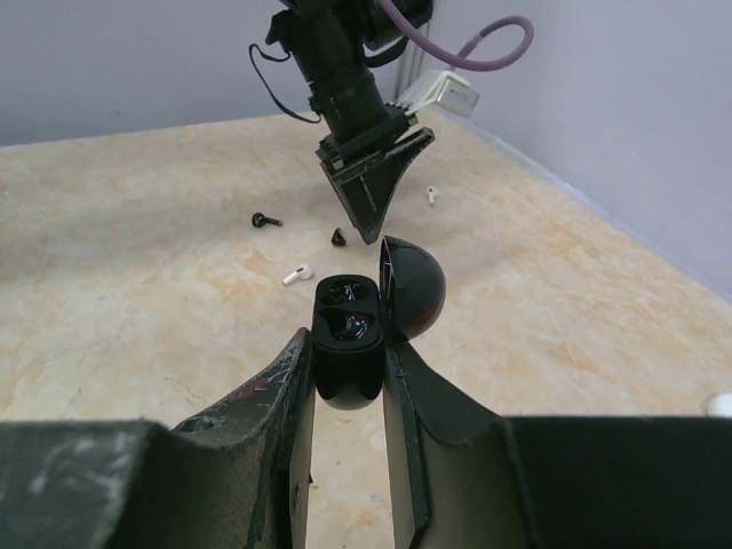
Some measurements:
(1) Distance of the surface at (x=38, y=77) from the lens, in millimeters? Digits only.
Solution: 577
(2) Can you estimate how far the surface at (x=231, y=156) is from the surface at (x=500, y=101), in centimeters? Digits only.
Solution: 44.1
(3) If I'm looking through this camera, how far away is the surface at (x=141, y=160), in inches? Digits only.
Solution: 22.1
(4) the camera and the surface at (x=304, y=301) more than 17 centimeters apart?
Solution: Yes
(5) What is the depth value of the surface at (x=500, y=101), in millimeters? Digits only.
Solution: 732
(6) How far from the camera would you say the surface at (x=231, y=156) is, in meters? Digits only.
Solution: 0.600
